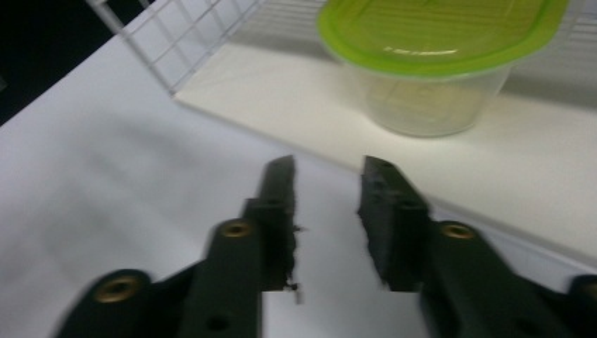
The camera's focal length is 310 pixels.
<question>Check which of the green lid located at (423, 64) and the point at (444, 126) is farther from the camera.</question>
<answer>point at (444, 126)</answer>
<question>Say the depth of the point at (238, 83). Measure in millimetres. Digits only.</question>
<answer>250</answer>
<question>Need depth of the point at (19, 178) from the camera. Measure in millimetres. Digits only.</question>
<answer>284</answer>
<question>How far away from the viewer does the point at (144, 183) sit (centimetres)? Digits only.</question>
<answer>23.5</answer>
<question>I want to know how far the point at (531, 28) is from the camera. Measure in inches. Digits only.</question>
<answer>4.7</answer>
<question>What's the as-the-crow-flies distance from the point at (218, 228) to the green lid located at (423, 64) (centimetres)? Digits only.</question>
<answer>10.3</answer>
